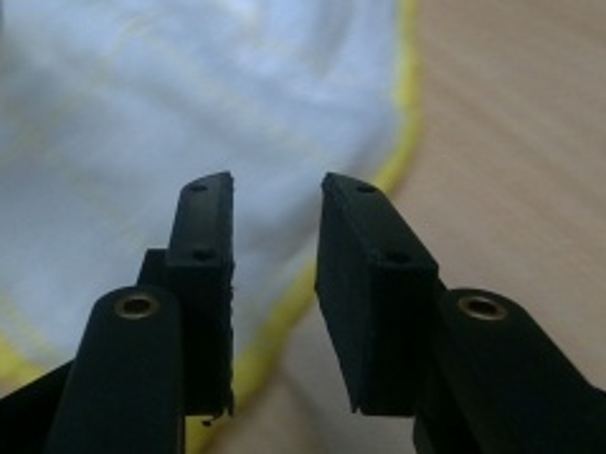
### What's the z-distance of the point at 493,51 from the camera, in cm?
19.9 centimeters from the camera.

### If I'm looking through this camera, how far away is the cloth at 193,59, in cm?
It's roughly 18.9 centimeters from the lens.

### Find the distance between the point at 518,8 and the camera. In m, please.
That's 0.212 meters.

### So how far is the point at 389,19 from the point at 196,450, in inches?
Around 6.3 inches, point to point.

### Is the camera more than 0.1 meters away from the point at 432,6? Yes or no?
Yes.

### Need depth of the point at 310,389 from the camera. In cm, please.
Close to 13.4 centimeters.

